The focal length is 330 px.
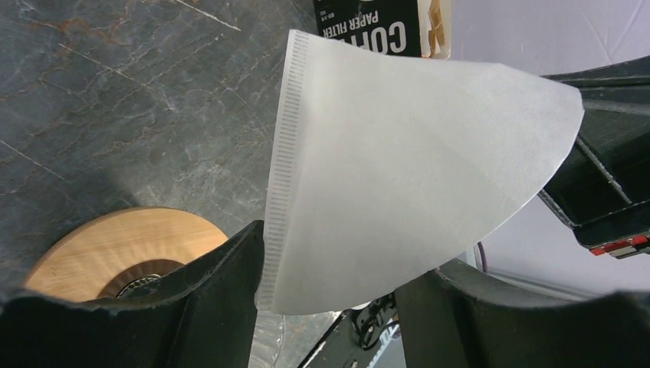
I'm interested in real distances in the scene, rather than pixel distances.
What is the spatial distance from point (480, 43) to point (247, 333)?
1.933 ft

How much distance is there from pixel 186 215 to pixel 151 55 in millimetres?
149

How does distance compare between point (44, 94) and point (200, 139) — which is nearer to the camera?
point (44, 94)

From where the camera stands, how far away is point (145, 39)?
258 mm

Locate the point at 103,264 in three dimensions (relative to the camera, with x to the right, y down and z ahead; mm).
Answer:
(-117, 41, 169)

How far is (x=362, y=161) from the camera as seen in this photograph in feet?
0.374

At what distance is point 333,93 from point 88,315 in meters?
0.103

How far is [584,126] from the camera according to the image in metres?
0.124

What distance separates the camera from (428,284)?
88 mm

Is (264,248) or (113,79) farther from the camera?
(113,79)

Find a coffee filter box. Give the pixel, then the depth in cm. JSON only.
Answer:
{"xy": [380, 27], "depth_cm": 32.5}

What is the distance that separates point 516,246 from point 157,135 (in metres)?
0.735

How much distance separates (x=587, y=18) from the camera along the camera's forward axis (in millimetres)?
449

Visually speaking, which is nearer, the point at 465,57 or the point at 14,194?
the point at 14,194

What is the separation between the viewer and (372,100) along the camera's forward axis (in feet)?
0.386

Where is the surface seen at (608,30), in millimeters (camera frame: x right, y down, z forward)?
(375, -208, 443)

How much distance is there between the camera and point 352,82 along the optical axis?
0.404 feet

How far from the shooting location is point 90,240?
6.48 inches
